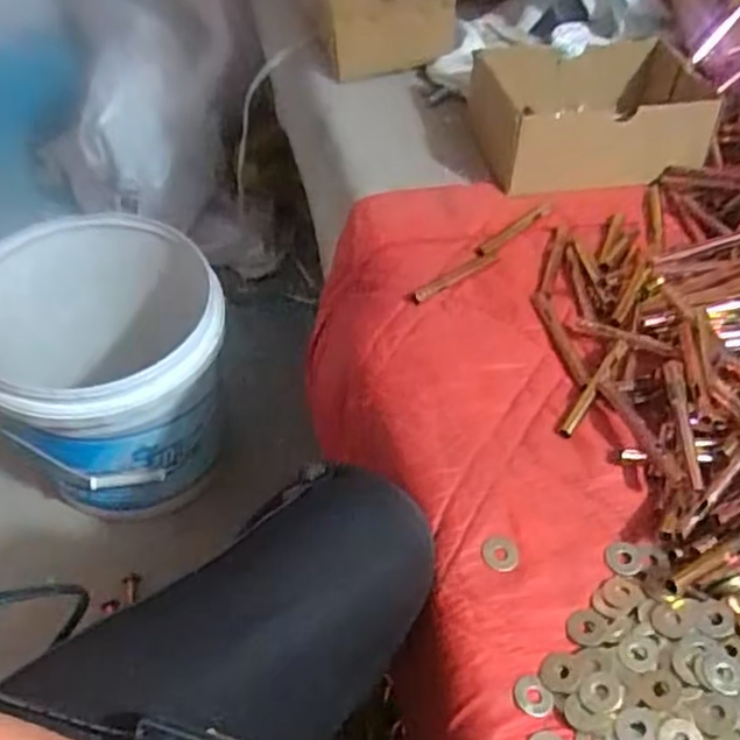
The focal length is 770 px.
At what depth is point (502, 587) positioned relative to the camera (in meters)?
0.428

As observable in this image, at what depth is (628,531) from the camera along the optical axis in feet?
1.504

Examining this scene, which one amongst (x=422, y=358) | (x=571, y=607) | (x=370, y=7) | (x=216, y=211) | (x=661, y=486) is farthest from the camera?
(x=216, y=211)

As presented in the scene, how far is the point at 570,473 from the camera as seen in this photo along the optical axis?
485 millimetres

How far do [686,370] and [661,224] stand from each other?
202mm

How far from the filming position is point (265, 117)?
3.495 feet

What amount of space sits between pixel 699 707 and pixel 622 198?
45.3 centimetres

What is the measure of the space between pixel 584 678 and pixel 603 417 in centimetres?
18.2

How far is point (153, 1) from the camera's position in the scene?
1210 mm

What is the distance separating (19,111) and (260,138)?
53.3 centimetres

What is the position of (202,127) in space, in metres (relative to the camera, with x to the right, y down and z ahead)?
(-0.228, -0.324, 1.102)

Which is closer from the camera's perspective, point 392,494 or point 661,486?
point 392,494

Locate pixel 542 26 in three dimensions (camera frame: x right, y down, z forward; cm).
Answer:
(18.0, -35.3, 85.4)

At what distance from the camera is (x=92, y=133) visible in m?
1.090

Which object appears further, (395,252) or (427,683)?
(395,252)

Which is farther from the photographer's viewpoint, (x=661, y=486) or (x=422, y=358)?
(x=422, y=358)

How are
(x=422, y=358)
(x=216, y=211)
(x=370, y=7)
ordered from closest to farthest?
(x=422, y=358) → (x=370, y=7) → (x=216, y=211)

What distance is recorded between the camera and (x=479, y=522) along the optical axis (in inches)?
17.77

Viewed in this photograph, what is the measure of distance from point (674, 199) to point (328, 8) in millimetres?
374

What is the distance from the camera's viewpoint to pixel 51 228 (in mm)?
888

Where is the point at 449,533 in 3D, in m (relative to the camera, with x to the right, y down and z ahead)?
(0.047, 0.097, 0.446)

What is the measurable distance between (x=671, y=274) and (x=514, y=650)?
336 mm

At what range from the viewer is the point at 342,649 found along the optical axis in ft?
1.319
